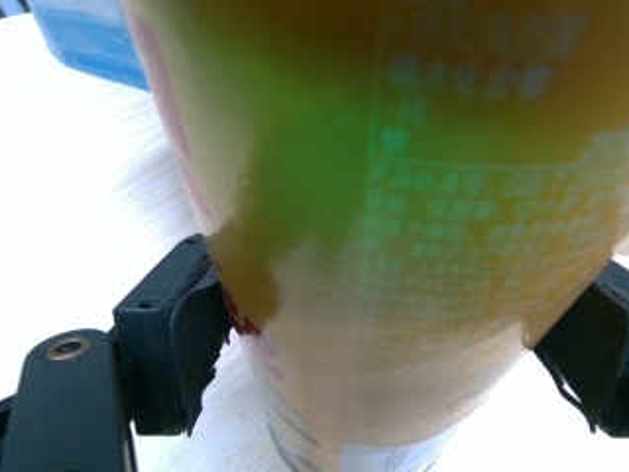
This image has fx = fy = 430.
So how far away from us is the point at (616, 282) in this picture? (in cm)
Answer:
7.4
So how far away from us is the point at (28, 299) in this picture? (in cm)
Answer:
23.5
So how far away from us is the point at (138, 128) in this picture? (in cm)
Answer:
32.5
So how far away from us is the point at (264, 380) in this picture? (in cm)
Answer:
8.8
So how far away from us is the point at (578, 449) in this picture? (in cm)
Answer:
19.2
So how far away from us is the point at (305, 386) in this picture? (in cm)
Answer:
7.6
